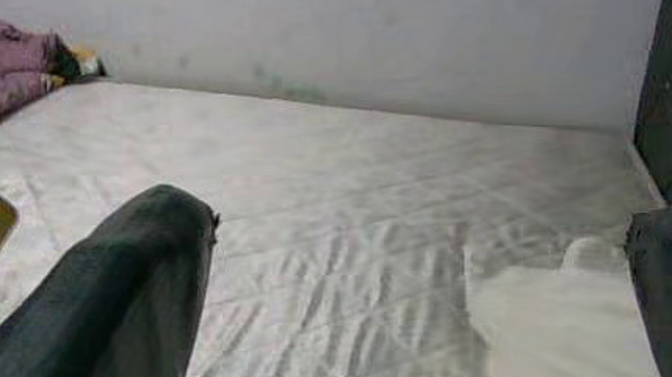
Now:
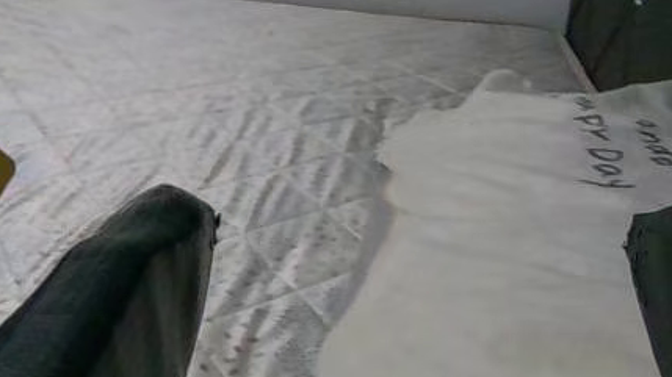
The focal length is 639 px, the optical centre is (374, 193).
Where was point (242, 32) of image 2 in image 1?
[321, 143]
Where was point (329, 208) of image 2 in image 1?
[420, 357]
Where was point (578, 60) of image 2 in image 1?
[649, 172]
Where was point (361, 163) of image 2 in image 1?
[446, 302]
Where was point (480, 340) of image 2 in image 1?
out of view
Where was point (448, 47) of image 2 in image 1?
[519, 158]
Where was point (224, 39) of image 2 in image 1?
[305, 153]
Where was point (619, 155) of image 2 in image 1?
out of view
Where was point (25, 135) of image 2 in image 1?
hidden
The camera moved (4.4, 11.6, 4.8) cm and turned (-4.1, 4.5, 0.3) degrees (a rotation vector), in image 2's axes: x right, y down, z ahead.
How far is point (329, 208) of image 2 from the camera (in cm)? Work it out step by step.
Same point in image 1: (420, 357)
Lens distortion: small
Without the rotation = (420, 357) rotated by (4.1, -4.5, -0.3) degrees = (370, 309)
Parallax in y = 309 - 208 = 101 px
Pixels from centre = 309 - 193 = 116 px
Depth = (focal length * move down - pixels from centre * move ahead) / parallax = (639 * 11.6 - 116 * 4.8) / 101 = (7412.4 - 556.8) / 101 = 6855.6 / 101 = 67.9 cm
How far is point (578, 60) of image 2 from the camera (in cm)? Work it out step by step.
Same point in image 1: (649, 172)
Lens distortion: small
Without the rotation = (649, 172) rotated by (4.1, -4.5, -0.3) degrees = (592, 126)
Parallax in y = 126 - 60 = 66 px
Pixels from centre = 126 - 193 = -67 px
Depth = (focal length * move down - pixels from centre * move ahead) / parallax = (639 * 11.6 - (-67) * 4.8) / 66 = (7412.4 - (-321.6)) / 66 = 7734 / 66 = 117.2 cm
